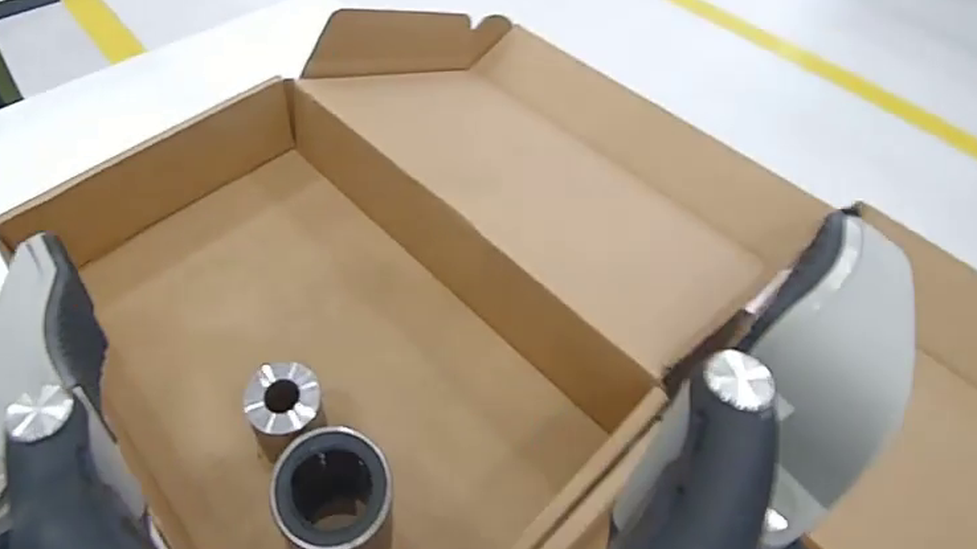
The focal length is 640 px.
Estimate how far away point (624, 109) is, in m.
0.521
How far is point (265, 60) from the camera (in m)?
0.568
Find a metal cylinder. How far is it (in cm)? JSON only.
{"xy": [328, 494], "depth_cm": 29.6}
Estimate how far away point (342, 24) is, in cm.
45.0
